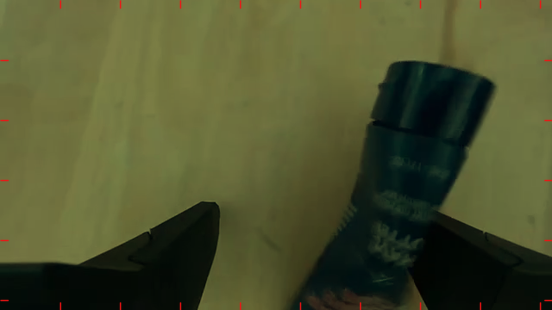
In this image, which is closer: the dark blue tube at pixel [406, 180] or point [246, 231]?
The dark blue tube at pixel [406, 180].

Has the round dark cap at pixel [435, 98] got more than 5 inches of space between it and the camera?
No.

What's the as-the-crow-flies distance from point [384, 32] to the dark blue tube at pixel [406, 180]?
3.0 inches.

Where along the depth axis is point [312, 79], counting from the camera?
4.6 inches.

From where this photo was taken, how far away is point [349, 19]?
4.6 inches.

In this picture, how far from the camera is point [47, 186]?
4.6 inches.

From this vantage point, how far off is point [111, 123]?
4.6 inches.

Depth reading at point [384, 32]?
4.6 inches.

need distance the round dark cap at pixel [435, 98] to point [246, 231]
3.2 inches.

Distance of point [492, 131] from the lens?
4.4 inches.

